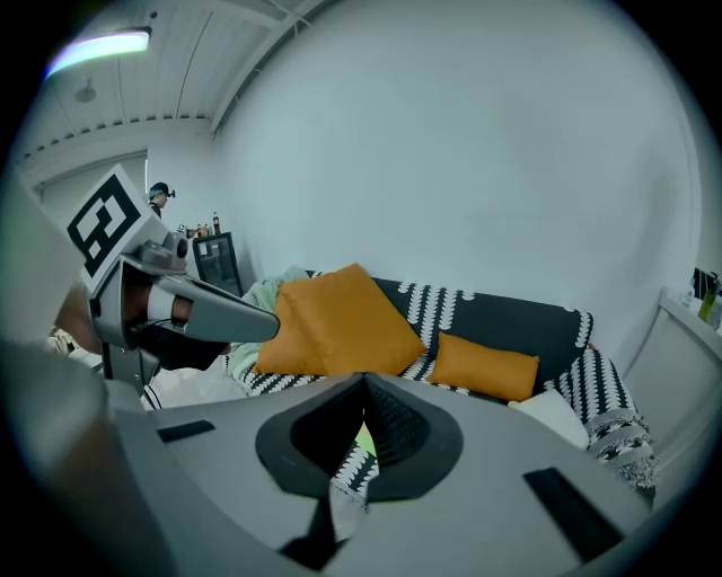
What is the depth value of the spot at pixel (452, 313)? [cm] 61.3
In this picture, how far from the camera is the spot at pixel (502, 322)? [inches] 20.2
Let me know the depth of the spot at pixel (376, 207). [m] 0.737
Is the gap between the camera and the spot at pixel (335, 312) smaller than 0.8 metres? yes
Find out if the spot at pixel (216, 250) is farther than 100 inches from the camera no
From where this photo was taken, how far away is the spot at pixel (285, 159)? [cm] 98.0
